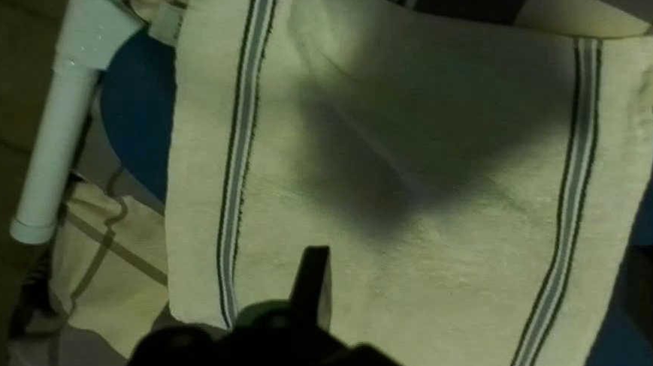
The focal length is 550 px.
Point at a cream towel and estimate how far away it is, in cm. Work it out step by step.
Location: (412, 273)
Endpoints: (173, 116), (629, 237)
Span in the image = √((629 − 173)² + (237 − 116)²) = 472 px
True span ≈ 29.8 cm
Distance from the camera = focal length × true span ÷ span in the image = 550 × 29.8 ÷ 472 = 34.7 cm
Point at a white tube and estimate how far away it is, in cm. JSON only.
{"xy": [68, 100], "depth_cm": 41.8}
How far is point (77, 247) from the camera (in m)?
0.486
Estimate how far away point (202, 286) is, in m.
0.405
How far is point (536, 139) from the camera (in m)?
0.326
